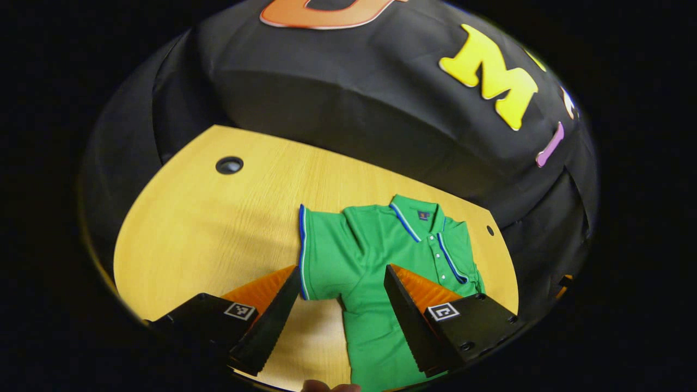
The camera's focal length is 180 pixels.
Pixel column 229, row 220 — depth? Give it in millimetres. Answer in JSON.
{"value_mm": 191}

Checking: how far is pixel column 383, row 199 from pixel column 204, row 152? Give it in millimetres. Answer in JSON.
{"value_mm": 383}

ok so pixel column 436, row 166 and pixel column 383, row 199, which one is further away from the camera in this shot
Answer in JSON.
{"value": "pixel column 436, row 166"}

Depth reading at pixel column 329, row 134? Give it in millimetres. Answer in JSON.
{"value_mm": 367}

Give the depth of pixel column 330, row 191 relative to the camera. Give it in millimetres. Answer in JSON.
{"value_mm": 305}

